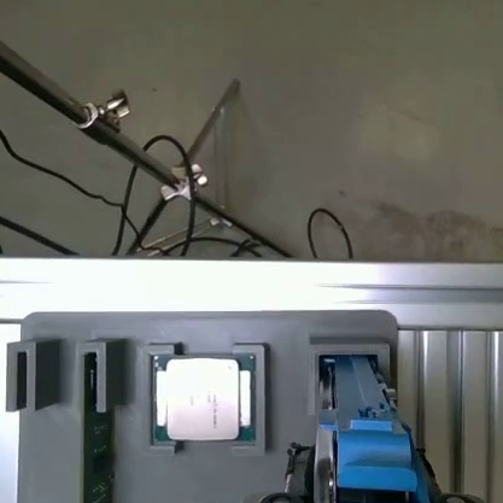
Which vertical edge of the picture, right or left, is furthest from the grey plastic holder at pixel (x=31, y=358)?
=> Right.
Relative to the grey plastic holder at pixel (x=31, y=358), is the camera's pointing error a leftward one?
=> No.
